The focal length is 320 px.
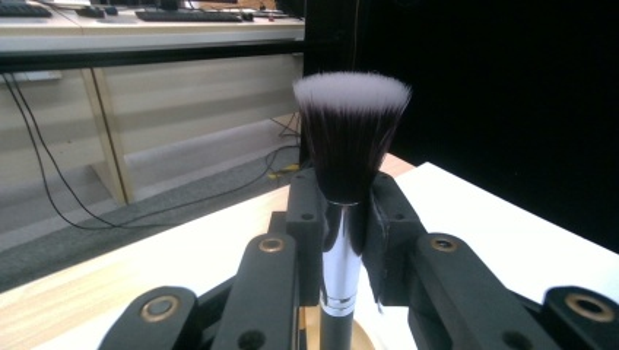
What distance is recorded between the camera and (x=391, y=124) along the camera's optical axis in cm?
7.6

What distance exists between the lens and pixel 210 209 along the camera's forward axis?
1.487 meters

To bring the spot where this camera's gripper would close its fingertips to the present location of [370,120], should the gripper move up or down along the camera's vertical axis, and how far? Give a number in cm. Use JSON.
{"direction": "up", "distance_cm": 2.0}

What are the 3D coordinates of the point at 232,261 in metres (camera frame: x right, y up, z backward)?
(-0.086, -0.097, -0.354)

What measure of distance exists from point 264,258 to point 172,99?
142.6 cm

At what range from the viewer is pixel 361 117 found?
7.3cm

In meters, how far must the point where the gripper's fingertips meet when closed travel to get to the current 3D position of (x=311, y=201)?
0.032

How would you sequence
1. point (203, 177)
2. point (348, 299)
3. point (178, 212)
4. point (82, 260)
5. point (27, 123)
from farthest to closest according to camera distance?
point (203, 177)
point (178, 212)
point (82, 260)
point (27, 123)
point (348, 299)

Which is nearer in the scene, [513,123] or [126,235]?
[513,123]

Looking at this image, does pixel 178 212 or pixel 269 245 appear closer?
pixel 269 245

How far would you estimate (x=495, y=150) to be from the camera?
1.000 metres

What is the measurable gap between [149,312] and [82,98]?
1.329m

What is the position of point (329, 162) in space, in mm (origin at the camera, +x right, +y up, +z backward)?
(5, 3, -80)

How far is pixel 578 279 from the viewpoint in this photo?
367mm

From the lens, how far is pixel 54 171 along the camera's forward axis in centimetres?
113.3

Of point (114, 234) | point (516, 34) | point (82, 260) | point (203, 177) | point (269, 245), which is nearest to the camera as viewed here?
point (269, 245)

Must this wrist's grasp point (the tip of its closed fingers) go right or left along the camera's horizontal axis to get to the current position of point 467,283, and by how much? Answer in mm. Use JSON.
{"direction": "right", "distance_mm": 19}

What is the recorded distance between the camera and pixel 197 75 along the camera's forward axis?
53.33 inches

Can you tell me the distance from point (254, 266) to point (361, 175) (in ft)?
0.115

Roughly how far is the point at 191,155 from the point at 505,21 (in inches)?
58.61

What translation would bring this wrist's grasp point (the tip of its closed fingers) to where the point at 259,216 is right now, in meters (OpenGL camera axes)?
(-0.080, -0.050, -0.324)

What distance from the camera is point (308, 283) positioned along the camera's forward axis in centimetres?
8.0

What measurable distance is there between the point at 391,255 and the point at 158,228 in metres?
1.437

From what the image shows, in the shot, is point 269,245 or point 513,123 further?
point 513,123

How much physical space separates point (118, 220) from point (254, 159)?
0.798m

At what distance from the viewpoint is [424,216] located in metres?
0.441

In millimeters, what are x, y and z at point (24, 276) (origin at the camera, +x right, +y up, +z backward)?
(-979, -348, -1079)
